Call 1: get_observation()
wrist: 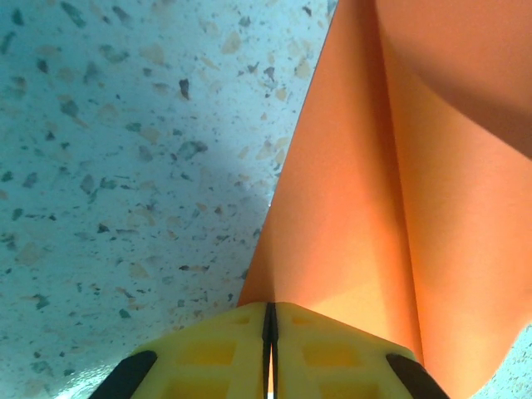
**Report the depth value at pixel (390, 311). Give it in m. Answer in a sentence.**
Pixel (390, 311) lies at roughly 0.114 m from the camera.

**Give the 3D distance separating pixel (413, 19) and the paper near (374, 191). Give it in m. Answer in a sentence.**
The vector from pixel (413, 19) to the paper near (374, 191) has a length of 0.043 m.

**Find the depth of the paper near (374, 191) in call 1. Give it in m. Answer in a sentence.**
The photo places the paper near (374, 191) in call 1 at a depth of 0.090 m.

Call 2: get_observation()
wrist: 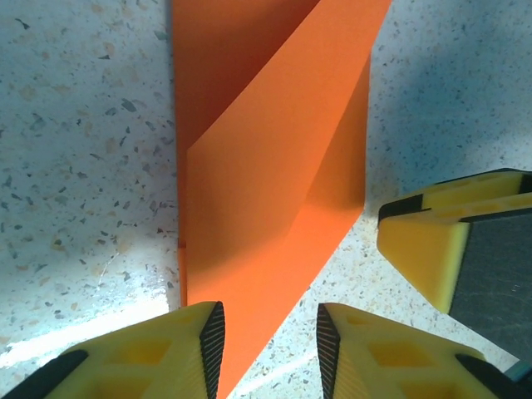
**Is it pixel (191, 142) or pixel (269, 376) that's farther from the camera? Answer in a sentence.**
Given pixel (191, 142) and pixel (269, 376), the farther one from the lens is pixel (269, 376).

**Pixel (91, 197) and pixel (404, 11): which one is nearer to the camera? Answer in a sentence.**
Checking pixel (91, 197) against pixel (404, 11), the one with less depth is pixel (91, 197).

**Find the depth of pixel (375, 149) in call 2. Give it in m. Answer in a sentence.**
The camera is separated from pixel (375, 149) in call 2 by 0.169 m.

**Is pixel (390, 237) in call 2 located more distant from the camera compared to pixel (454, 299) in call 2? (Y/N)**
Y

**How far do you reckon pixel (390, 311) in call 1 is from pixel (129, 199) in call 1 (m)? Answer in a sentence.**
The actual distance between pixel (390, 311) in call 1 and pixel (129, 199) in call 1 is close to 0.096 m.

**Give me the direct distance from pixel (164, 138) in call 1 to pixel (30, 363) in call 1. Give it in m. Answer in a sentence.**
Pixel (30, 363) in call 1 lies at a distance from pixel (164, 138) in call 1 of about 0.058 m.

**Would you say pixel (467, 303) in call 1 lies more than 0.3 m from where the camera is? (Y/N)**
N

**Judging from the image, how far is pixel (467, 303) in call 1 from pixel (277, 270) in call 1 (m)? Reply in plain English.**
Straight-line distance, pixel (467, 303) in call 1 to pixel (277, 270) in call 1: 0.076 m.

